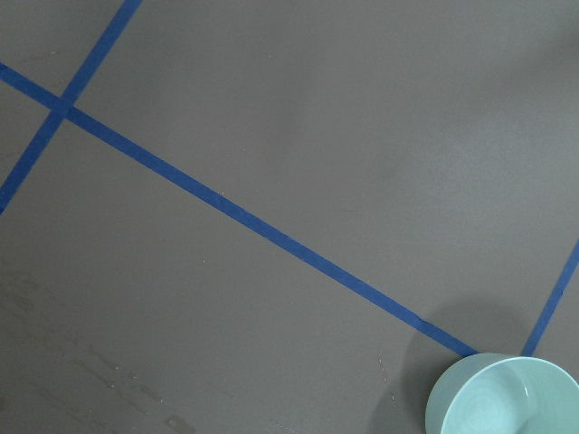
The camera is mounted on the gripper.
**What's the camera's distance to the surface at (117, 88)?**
Around 11.7 in.

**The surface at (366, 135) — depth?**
Estimated at 12.7 in.

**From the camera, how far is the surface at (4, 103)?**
Looks like 11.2 in.

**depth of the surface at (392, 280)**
Approximately 12.8 in.

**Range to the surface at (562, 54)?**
I'd say 13.6 in.

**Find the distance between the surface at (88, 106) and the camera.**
Estimated at 11.5 in.

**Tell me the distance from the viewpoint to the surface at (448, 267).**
Somewhere near 13.0 in.

